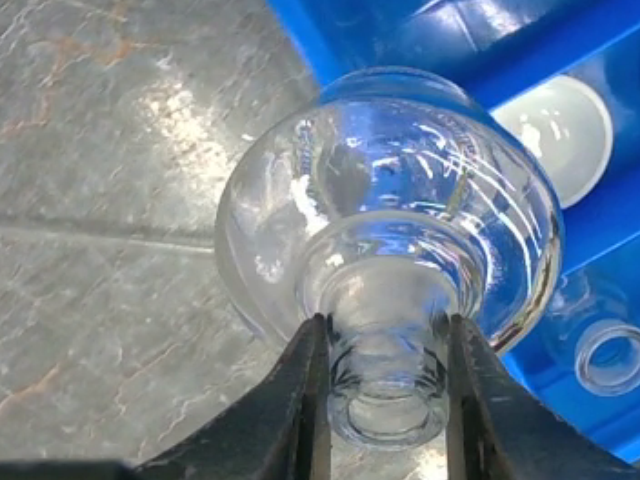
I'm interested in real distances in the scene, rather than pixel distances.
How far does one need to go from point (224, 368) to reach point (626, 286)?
22.1 centimetres

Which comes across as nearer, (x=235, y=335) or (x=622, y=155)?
(x=622, y=155)

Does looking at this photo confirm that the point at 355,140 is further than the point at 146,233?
No

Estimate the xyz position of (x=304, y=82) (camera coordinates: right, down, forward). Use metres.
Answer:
(-0.006, -0.073, 0.336)

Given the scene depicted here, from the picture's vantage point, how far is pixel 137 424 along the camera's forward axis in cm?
40.2

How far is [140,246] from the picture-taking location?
14.36 inches

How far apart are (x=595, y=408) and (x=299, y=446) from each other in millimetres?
281

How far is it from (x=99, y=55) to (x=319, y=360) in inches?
10.13

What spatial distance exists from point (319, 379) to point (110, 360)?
301 millimetres

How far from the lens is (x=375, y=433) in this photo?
0.455ft

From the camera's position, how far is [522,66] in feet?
1.00

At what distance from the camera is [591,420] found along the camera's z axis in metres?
0.33

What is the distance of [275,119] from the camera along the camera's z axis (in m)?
0.34

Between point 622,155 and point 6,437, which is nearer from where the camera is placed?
point 622,155

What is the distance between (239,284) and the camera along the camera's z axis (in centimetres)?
16.8

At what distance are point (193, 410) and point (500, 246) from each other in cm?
28.3

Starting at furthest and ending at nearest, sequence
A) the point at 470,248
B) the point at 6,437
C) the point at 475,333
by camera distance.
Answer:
the point at 6,437 → the point at 470,248 → the point at 475,333

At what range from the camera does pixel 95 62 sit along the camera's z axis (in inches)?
13.11

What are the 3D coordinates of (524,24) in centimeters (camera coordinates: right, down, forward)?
(9.5, -10.0, 32.2)

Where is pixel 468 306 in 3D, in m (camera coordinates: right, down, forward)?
(0.032, 0.014, 0.150)

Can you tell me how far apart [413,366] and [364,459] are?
0.30m

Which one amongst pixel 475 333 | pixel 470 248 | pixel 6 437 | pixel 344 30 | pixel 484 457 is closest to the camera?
pixel 484 457

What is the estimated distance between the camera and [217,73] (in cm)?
33.4
